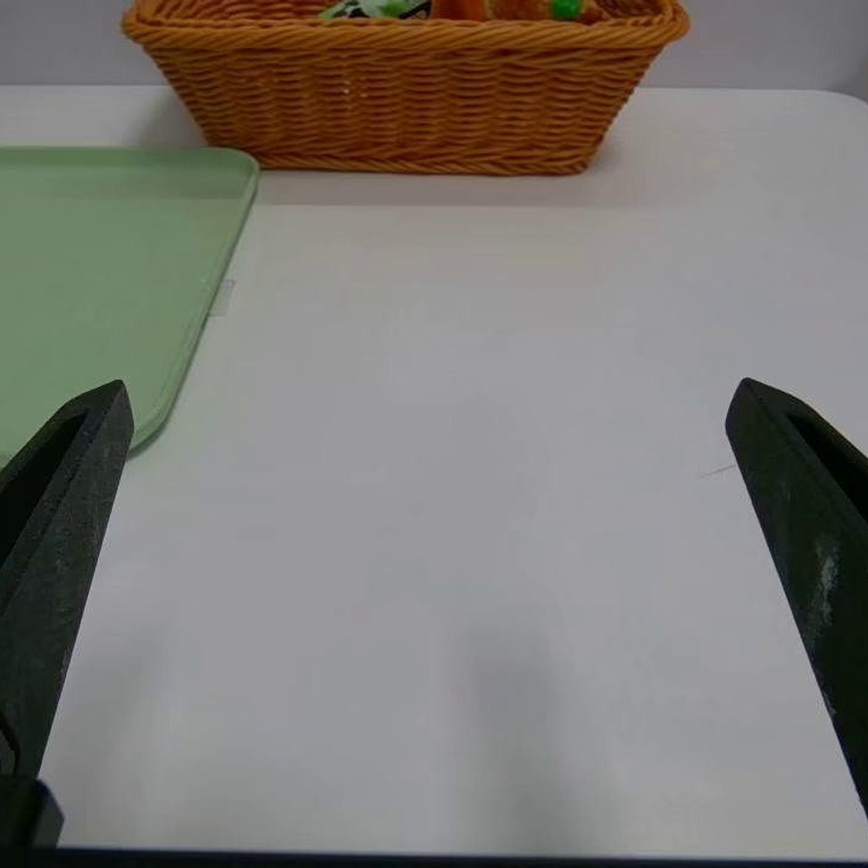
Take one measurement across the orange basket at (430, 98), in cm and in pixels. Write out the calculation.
Actual span: about 24.4 cm
Edge pixels: (172, 87), (634, 87)
Apparent span = 634 - 172 = 462 px
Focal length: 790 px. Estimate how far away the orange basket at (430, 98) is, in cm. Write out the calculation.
Depth = focal length * actual span / apparent span = 790 * 24.4 / 462 = 41.7 cm
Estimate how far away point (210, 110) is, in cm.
43.3
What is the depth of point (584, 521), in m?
0.25
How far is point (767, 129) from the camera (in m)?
0.50
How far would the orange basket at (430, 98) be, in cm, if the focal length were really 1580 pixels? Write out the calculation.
Depth = focal length * actual span / apparent span = 1580 * 24.4 / 462 = 83.4 cm
